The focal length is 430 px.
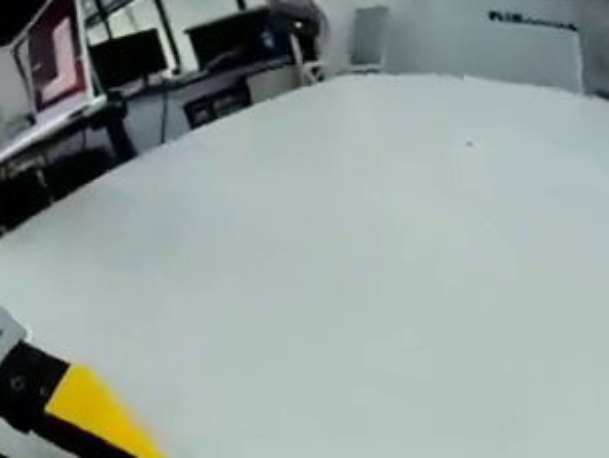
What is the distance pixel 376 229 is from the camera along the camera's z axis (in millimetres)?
294

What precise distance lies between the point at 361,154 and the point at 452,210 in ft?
0.538

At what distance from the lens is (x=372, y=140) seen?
0.500m

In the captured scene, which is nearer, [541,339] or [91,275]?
[541,339]

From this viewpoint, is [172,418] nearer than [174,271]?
Yes

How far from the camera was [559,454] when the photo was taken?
122 mm

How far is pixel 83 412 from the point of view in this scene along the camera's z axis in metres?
0.113

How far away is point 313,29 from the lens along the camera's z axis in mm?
2278

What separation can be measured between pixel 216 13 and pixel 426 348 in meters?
3.874

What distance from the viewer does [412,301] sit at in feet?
0.710

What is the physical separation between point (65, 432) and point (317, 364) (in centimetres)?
11.2

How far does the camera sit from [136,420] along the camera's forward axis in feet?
0.544

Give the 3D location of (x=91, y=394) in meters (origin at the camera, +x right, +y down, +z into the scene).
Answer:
(-0.069, 0.052, 0.119)

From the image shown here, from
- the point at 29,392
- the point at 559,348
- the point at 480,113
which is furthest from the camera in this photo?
the point at 480,113

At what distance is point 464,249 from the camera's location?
0.837ft

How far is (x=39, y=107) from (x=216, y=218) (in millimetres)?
705

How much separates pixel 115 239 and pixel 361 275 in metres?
0.238

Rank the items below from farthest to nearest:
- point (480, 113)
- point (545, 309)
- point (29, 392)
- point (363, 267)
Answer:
1. point (480, 113)
2. point (363, 267)
3. point (545, 309)
4. point (29, 392)

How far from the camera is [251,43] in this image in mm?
2424

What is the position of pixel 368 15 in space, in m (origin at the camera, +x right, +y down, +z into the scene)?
(0.385, -1.154, 2.071)

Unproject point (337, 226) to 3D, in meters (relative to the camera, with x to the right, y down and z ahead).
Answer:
(0.023, -0.002, 0.303)

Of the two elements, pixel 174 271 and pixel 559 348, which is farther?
pixel 174 271

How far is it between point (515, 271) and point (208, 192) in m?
0.296
